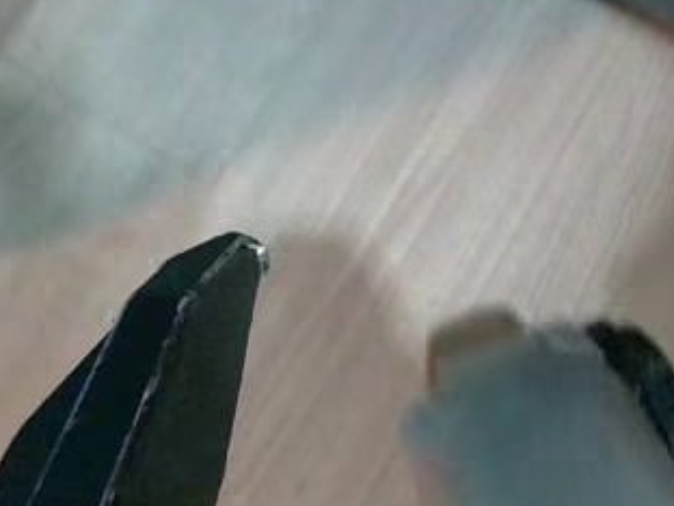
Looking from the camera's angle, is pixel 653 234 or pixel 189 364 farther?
pixel 653 234

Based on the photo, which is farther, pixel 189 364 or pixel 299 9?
pixel 299 9

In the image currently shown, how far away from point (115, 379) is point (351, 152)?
543mm

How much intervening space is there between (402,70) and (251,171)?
0.419ft

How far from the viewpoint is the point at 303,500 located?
57.9cm

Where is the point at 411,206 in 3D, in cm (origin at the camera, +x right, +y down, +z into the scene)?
(5.2, -3.2, 60.8)

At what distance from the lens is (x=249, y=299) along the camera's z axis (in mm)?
111

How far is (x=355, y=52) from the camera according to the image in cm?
62.4

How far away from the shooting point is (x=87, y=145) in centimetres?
64.3

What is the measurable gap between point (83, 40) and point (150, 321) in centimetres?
61.4

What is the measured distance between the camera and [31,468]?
76 millimetres

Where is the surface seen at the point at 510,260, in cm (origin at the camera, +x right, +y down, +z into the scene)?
(11.8, 0.5, 59.4)

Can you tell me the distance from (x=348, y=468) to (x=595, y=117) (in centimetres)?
28.6

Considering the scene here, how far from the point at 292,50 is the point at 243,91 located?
0.151ft

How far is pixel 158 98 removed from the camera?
643mm

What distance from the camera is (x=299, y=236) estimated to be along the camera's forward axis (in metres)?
0.614

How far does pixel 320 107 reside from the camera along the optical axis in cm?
62.6

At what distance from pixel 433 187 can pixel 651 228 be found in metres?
0.153

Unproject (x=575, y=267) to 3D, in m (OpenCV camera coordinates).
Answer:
(0.162, 0.010, 0.587)

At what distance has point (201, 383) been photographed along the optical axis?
0.306ft
